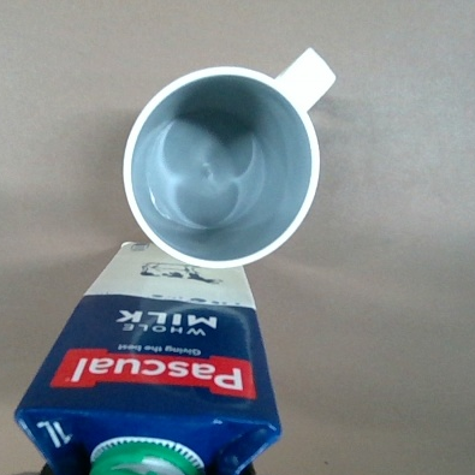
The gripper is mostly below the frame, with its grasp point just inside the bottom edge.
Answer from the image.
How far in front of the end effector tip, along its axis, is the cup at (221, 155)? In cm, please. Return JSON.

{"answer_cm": 12.4}

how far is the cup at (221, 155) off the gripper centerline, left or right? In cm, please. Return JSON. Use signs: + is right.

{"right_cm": 3.2}

